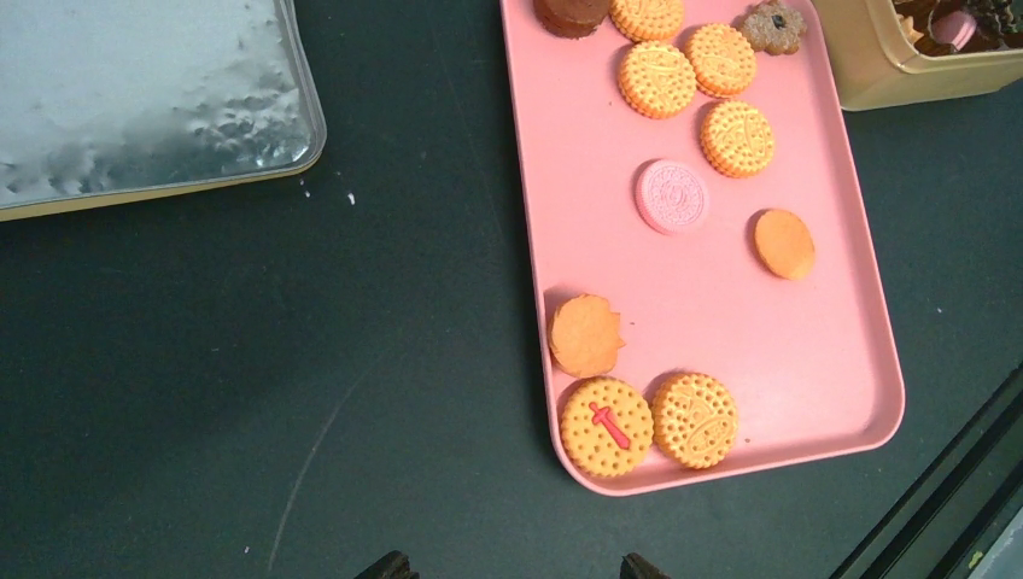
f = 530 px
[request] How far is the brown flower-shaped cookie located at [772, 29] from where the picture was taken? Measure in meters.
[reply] 0.334 m.
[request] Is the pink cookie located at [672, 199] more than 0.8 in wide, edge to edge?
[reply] Yes.
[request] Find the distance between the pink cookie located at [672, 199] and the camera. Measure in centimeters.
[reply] 29.6 cm.
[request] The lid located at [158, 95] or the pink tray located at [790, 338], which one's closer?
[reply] The lid.
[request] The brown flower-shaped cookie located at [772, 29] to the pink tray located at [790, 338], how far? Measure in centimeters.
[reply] 19.8 cm.
